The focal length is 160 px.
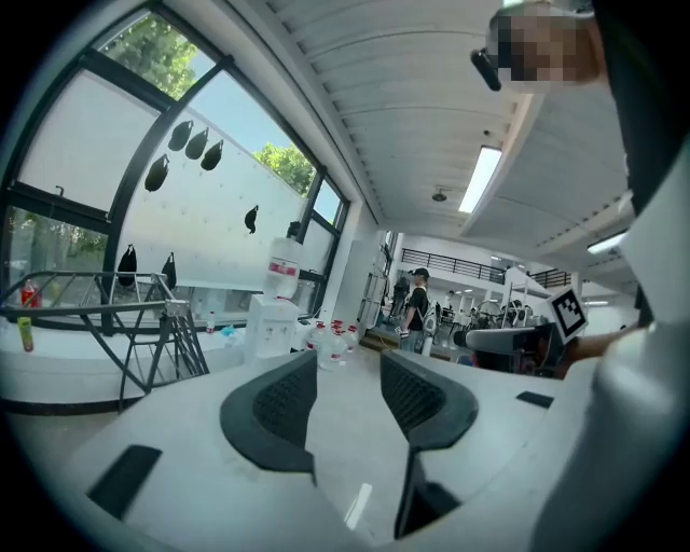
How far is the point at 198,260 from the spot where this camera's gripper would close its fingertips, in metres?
1.53

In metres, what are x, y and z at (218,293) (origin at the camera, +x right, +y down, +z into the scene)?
(-1.199, 0.177, 1.257)

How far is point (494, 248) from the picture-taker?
112.76 inches

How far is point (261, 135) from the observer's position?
1.18m

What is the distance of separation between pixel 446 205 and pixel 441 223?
0.83m

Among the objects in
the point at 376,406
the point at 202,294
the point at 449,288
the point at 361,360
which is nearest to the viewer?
the point at 202,294

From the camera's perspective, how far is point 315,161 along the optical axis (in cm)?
189.7

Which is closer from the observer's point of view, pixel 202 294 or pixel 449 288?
pixel 202 294

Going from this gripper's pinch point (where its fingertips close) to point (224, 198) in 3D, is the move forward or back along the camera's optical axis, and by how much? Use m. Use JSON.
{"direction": "forward", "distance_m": 0.988}

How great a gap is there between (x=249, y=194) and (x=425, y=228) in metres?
3.53

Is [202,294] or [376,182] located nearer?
[202,294]

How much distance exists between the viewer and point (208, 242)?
107.3 centimetres

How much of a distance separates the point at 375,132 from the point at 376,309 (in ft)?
9.54

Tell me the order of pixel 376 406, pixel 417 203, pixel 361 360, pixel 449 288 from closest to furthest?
pixel 376 406, pixel 361 360, pixel 417 203, pixel 449 288

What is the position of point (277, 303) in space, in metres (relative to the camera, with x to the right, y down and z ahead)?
(-0.508, 0.206, 1.096)

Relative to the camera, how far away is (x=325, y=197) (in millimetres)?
2413

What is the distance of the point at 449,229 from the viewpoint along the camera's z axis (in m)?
3.29

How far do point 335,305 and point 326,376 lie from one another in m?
1.19

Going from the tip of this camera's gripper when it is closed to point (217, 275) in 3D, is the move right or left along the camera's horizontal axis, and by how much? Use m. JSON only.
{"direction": "left", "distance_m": 1.167}

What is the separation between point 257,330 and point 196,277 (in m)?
0.70

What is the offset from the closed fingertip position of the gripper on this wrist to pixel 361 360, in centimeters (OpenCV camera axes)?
(19.2, 129.9, 226.5)

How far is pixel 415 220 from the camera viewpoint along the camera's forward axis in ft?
11.90

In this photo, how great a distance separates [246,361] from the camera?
107.5cm

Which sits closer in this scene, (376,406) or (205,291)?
(205,291)

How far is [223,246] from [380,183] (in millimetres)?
2550

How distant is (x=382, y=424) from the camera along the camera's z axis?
1114mm

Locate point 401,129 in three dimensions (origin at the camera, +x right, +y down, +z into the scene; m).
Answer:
(0.592, -1.632, 1.426)
